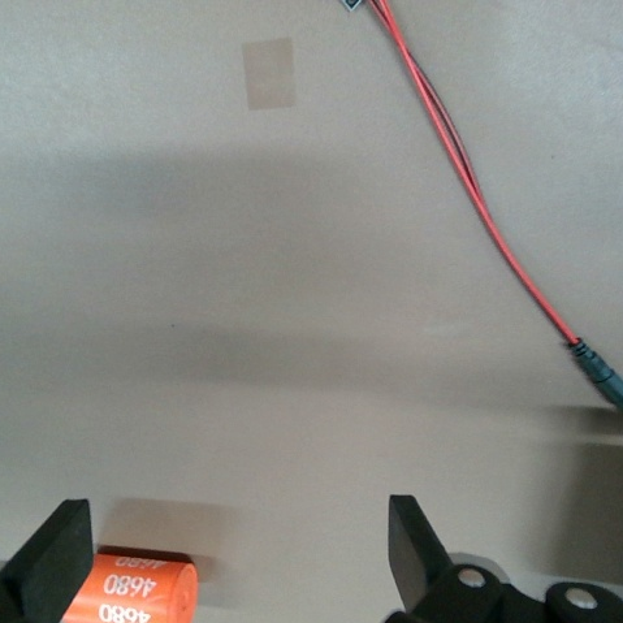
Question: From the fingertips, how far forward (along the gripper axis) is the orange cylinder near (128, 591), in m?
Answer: around 0.152 m

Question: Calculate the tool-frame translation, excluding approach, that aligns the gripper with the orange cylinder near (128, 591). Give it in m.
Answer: left 0.086 m, down 0.130 m

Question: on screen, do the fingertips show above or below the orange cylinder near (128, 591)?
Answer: above

